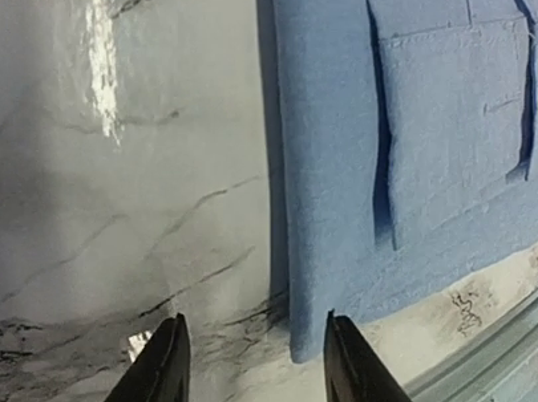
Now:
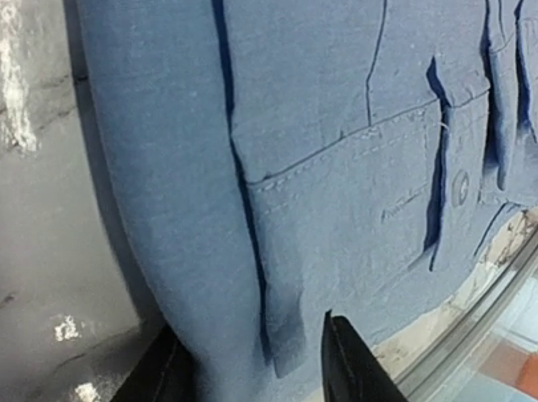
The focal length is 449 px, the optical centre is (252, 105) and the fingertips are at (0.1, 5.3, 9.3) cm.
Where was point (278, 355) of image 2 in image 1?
[397, 221]
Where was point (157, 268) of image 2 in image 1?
[304, 81]
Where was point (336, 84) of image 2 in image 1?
out of view
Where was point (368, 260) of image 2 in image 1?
[473, 151]
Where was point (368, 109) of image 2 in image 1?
[469, 10]
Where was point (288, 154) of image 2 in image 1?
[410, 22]
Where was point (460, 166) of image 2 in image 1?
out of view
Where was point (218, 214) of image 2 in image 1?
[354, 58]
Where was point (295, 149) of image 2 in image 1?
[415, 20]
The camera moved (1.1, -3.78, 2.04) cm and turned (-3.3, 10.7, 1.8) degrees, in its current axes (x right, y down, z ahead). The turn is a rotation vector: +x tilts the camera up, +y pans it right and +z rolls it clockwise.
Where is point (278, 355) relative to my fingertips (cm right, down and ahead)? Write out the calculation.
Same point in image 1: (397, 221)
Lens distortion: too large to triangulate
Depth by eye ≈ 9.9 cm
Right of the camera ≈ 0.6 cm
Down from the camera ≈ 6.1 cm
From the fingertips = (right, down, depth) - fingertips = (0.6, 6.1, 9.9) - (0.1, 5.3, 9.3) = (0.5, 0.8, 0.6) cm
If I closed now, would that point be between the fingertips? maybe
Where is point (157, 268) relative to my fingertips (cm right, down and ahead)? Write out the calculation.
Same point in image 1: (304, 81)
Lens distortion: large, but it has little effect on this depth
Corrected for the turn = (304, 81) rotated by (3.3, -10.7, -1.8) degrees = (219, 55)
Disparity in y = 55 - 268 = -213 px
Pixels from centre = 55 - 105 = -50 px
Depth = (focal length × move down - pixels from centre × move ahead) / disparity = (449 × (-3.78) - (-50) × 2.04) / (-213) = (-1697.22 - (-102)) / (-213) = -1595.22 / (-213) = 7.5 cm
Right of the camera ≈ -1.7 cm
Down from the camera ≈ 2.9 cm
From the fingertips = (right, down, depth) - fingertips = (-1.7, 2.9, 7.5) - (0.1, 5.3, 9.3) = (-1.8, -2.4, -1.8) cm
If I closed now, would that point be between the fingertips? no
